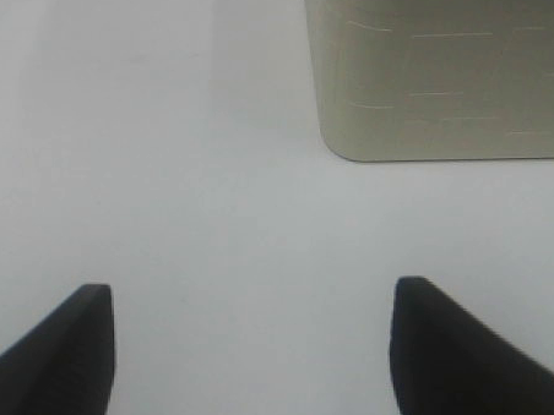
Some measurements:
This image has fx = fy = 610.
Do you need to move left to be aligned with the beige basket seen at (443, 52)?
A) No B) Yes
A
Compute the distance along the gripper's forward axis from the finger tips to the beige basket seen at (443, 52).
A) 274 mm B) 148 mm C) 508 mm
A
